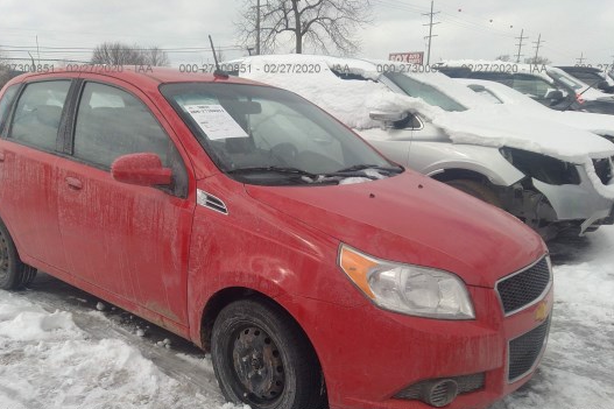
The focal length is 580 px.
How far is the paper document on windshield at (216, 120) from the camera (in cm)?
320.1
